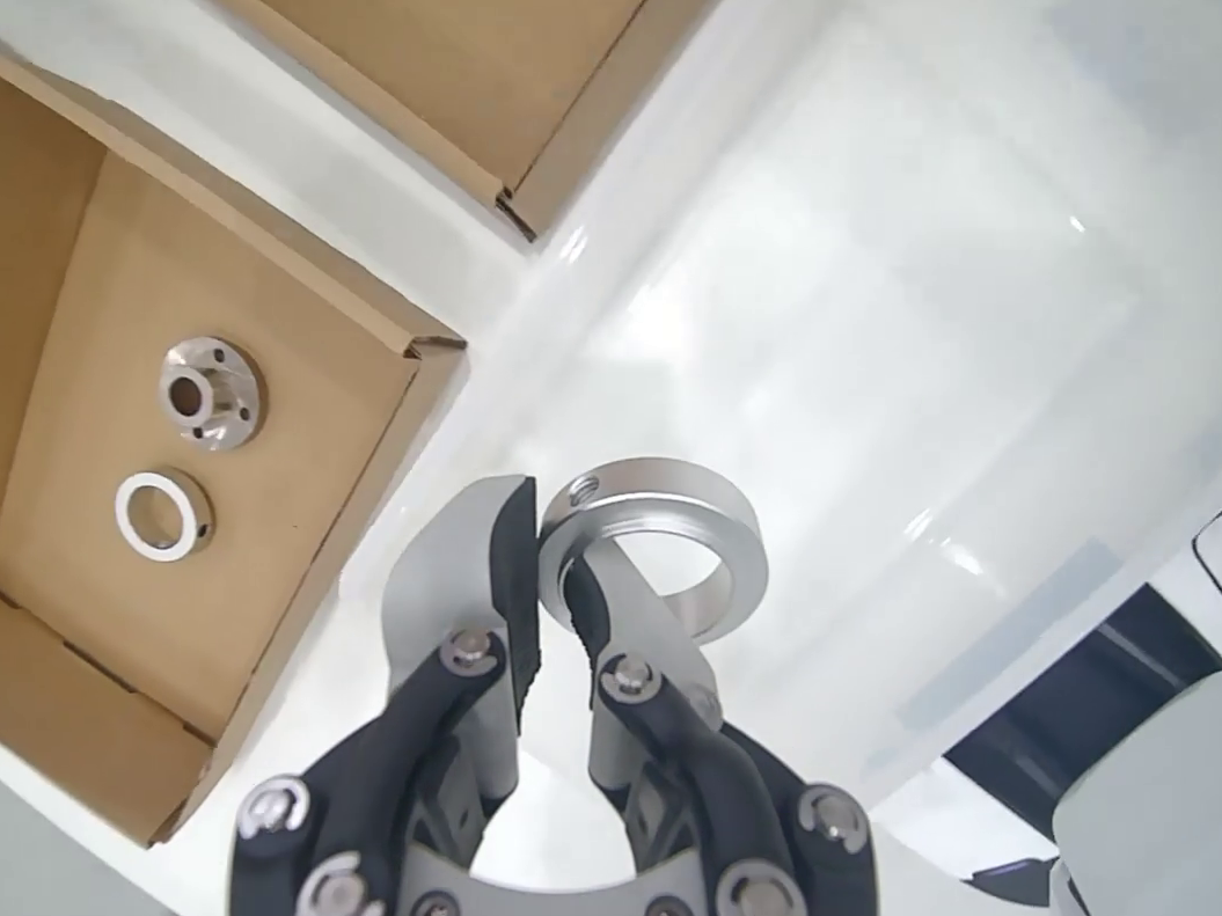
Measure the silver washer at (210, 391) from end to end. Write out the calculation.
Physical span ≈ 5.9 cm
Endpoints: (172, 346), (250, 438)
Span in the image = √((250 - 172)² + (438 - 346)²) = 121 px
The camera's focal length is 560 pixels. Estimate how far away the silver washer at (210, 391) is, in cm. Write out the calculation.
Distance from the camera = focal length · physical span / span in the image = 560 · 5.9 / 121 = 27.3 cm
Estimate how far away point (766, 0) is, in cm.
20.2
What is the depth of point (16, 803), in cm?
60.8
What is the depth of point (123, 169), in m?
0.254
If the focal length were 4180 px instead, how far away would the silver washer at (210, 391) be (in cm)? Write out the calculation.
Distance from the camera = focal length · physical span / span in the image = 4180 · 5.9 / 121 = 203.8 cm
